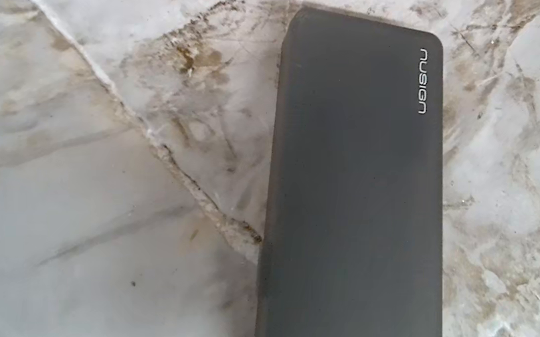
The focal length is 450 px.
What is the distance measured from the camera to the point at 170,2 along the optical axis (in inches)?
7.62

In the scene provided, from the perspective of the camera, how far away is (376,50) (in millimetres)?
188

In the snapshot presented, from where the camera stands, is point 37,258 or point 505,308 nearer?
point 37,258

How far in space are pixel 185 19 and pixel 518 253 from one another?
0.18 meters

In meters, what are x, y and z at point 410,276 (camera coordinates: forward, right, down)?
(0.183, 0.057, 0.040)

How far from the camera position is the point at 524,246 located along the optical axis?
210mm

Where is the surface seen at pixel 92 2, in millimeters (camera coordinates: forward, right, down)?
(187, -74, -66)

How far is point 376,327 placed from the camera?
0.587ft

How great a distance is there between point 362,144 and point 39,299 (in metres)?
0.13

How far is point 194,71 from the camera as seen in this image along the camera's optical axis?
19.2cm

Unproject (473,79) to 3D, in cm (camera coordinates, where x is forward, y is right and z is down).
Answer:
(21.6, 10.3, -4.2)

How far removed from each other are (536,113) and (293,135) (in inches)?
5.30

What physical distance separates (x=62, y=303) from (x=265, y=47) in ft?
0.40

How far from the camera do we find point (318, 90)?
18.2 cm

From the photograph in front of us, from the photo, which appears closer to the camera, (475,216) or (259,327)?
(259,327)

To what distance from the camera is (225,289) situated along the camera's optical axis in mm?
186

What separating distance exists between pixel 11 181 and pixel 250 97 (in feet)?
0.31

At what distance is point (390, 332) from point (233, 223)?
7.3cm

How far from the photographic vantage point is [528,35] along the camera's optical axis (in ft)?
0.74

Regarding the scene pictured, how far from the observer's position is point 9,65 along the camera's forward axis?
0.586 feet
